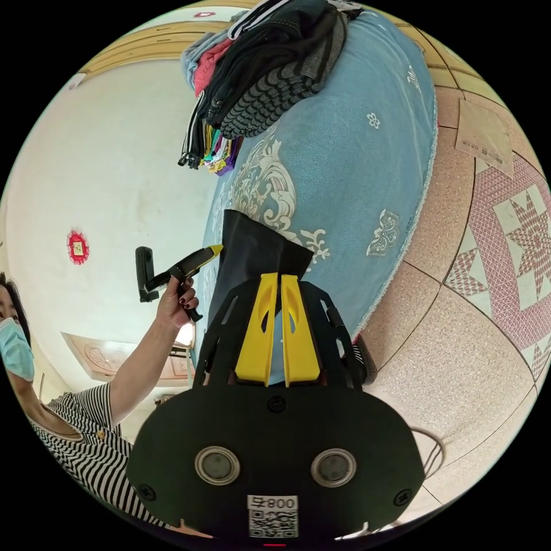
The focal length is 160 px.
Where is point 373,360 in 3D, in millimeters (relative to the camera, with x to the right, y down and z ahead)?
(385, 323, 533)

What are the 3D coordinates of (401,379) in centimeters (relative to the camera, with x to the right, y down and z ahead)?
(44.5, 35.8, 41.0)

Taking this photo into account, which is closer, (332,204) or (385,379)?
(332,204)

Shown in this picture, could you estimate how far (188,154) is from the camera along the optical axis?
391mm

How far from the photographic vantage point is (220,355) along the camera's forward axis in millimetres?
64

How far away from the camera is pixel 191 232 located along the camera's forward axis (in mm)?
925

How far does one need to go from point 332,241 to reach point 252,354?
17.7cm

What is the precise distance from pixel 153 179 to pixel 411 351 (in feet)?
4.827

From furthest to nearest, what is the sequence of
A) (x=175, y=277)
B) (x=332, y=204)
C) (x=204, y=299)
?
(x=204, y=299) → (x=175, y=277) → (x=332, y=204)

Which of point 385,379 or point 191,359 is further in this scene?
point 191,359

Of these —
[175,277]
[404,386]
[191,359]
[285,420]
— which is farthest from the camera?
[191,359]

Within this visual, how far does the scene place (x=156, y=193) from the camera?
0.713 meters

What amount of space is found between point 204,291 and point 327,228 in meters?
0.714

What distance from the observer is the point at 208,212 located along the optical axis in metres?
0.905

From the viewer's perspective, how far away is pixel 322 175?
0.160 m

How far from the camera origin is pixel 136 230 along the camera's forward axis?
754mm

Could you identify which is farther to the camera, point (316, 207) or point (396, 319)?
point (396, 319)

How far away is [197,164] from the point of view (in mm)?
521

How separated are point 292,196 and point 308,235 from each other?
0.051 meters

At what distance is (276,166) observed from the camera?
18.4 cm

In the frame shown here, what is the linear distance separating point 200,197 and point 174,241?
329mm

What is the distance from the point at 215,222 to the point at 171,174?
50.8cm

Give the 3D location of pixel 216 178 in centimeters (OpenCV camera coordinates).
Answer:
(-37.4, -61.4, 82.0)
